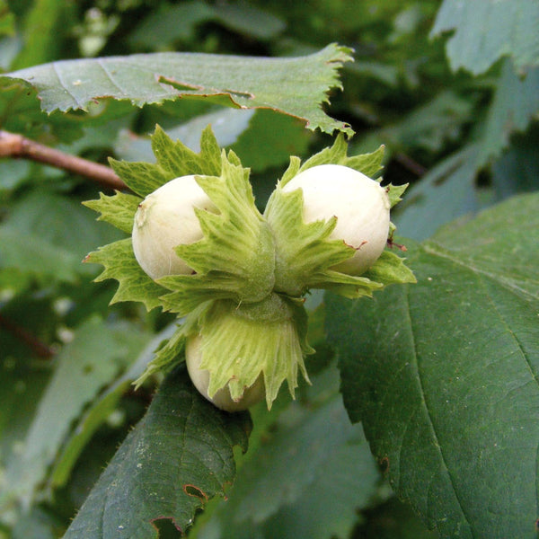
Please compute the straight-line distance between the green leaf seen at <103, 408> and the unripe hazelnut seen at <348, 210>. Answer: 86 millimeters
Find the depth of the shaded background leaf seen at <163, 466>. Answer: 136 millimeters
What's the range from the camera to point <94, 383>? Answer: 255 millimeters
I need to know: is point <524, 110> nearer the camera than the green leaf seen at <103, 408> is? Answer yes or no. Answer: no
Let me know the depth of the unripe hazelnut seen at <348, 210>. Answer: 125 millimeters
